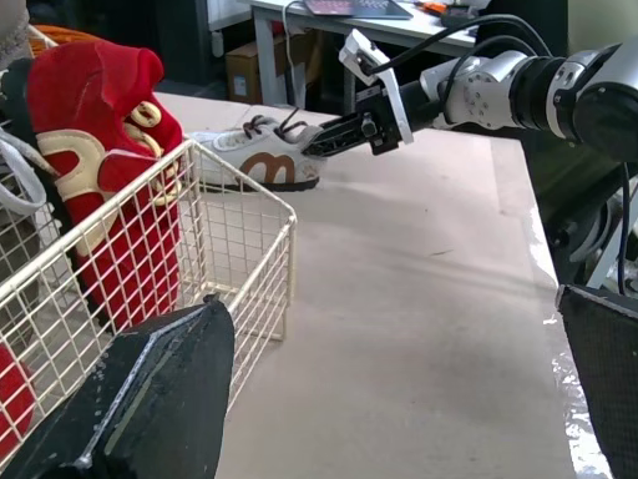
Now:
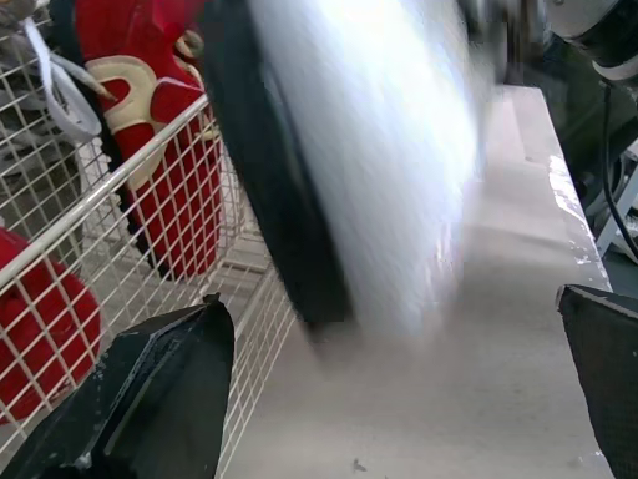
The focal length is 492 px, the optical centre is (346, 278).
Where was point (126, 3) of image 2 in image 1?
[76, 79]
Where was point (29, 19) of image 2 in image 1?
out of view
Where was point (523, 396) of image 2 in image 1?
[478, 465]
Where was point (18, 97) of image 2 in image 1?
out of view
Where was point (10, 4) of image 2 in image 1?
out of view
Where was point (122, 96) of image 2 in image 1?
[70, 168]
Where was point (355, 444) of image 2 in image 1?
out of view
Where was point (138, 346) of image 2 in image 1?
on the gripper
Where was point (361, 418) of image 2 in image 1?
out of view
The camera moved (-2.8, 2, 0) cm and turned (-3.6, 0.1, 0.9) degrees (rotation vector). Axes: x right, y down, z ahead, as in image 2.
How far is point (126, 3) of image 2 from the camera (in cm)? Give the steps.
In image 1: (76, 79)
Lens distortion: small
With the camera's turn undone = (76, 79) rotated by (3.6, -0.1, -0.9) degrees = (64, 46)
Disparity in x = 64 - 126 = -62 px
Pixels from centre = 64 - 346 = -282 px
Depth = (focal length * move right - pixels from centre * move ahead) / disparity = (492 * (-2.8) - (-282) * 0) / (-62) = (-1377.6 - 0) / (-62) = -1377.6 / (-62) = 22.2 cm
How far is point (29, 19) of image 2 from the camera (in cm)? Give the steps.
In image 1: out of view, so can't triangulate
Depth: about 20.3 cm
